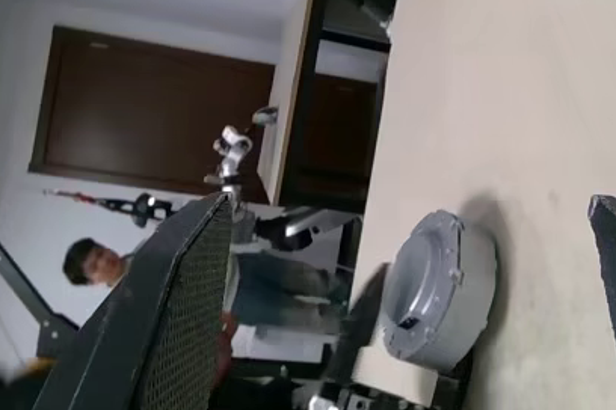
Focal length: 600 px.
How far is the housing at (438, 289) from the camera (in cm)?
33.9
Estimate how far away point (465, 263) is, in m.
0.326
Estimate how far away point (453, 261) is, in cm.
32.6
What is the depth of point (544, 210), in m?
0.307
